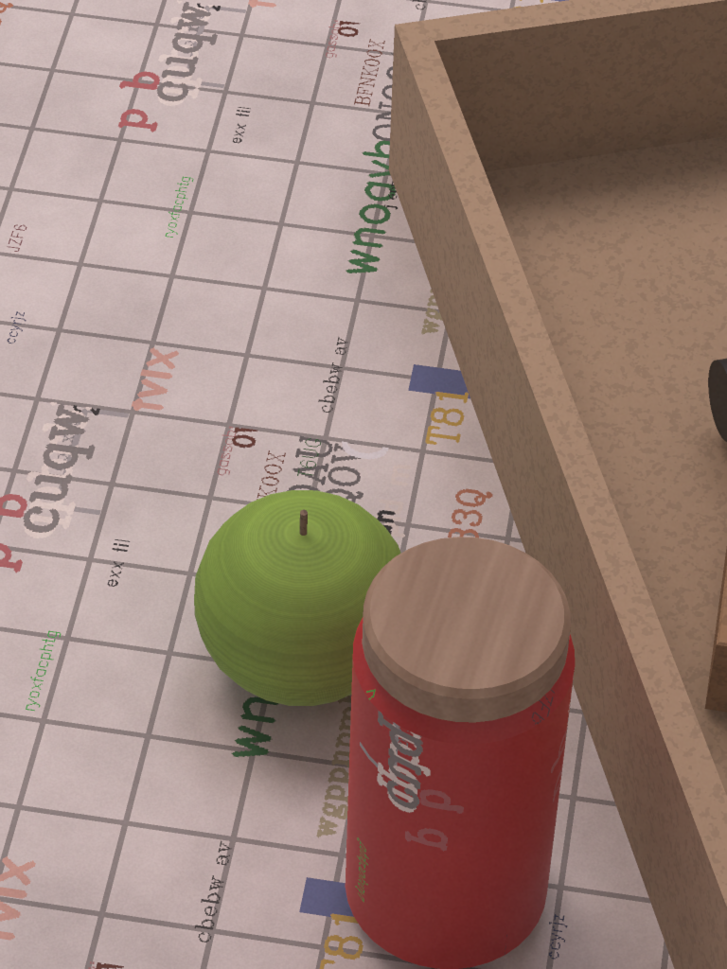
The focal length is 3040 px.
depth check: pixel (564, 569) vs the jar at (456, 750), which is farther
A: pixel (564, 569) B: the jar at (456, 750)
A: pixel (564, 569)
Do you think pixel (555, 98) or pixel (256, 689) is closer to the camera?
A: pixel (555, 98) B: pixel (256, 689)
B: pixel (256, 689)
how far between pixel (564, 569) and the jar at (456, 750)
A: 0.167 m B: 0.253 m
A: 0.167 m
